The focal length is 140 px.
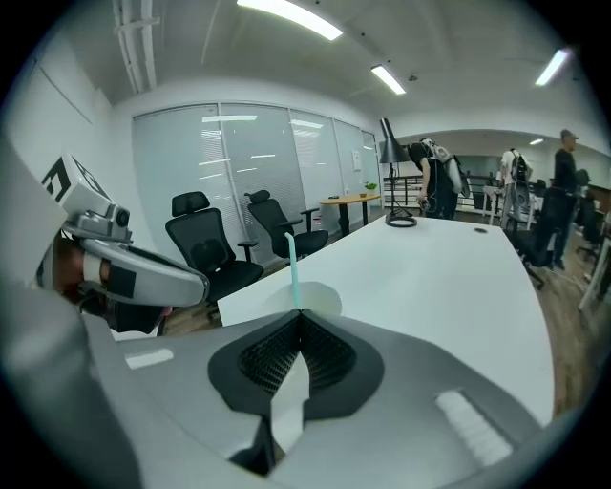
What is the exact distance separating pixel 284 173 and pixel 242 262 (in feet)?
4.694

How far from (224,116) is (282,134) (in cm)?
84.6

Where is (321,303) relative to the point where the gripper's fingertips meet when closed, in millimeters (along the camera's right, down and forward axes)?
(30, 34, 87)

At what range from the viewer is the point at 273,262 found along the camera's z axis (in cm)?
214.0

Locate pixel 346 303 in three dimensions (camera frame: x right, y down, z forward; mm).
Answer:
(79, 119, 258)

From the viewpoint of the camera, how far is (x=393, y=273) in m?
0.308

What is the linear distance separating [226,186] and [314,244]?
50.98 inches

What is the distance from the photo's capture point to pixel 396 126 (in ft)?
9.364

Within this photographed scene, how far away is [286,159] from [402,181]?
11.450 ft

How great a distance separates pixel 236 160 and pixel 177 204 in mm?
971

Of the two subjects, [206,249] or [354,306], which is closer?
[354,306]

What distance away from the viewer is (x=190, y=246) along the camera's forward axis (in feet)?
3.406

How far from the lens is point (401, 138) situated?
2939 mm

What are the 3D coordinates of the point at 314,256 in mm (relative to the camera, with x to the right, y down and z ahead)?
(32, 49, 463)

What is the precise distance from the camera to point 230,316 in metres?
0.262

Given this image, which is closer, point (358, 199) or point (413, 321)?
point (413, 321)

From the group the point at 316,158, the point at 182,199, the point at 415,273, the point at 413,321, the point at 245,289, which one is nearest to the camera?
the point at 413,321

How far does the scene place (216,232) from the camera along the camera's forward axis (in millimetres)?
1232

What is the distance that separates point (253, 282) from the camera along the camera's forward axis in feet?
3.370

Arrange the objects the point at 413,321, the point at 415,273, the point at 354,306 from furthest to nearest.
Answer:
the point at 415,273 > the point at 354,306 > the point at 413,321

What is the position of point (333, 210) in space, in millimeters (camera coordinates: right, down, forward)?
(568, -598, 2762)

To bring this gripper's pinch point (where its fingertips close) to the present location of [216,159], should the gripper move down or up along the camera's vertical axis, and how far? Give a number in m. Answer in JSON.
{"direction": "up", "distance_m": 1.033}

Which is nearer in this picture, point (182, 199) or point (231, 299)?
point (231, 299)

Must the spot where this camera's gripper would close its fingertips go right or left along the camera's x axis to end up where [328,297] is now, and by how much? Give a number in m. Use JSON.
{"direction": "right", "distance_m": 0.039}

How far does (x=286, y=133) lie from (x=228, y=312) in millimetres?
2439

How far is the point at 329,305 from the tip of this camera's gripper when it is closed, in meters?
0.092

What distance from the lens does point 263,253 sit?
2.017m
